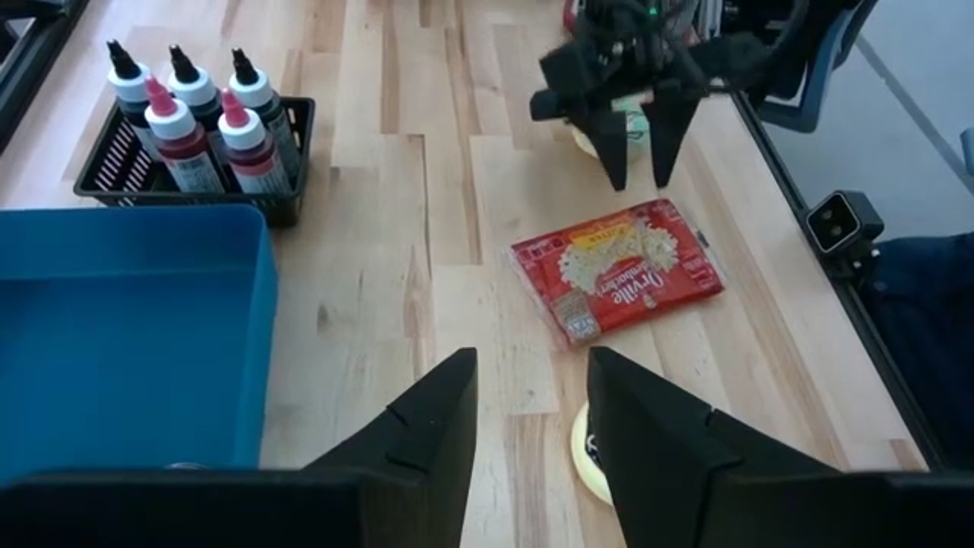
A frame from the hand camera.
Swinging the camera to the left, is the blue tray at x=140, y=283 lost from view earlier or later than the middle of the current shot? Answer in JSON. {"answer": "later"}
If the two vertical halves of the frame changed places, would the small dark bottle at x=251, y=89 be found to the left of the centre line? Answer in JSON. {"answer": "no"}
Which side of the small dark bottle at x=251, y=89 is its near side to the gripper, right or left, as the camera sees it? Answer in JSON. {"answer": "right"}
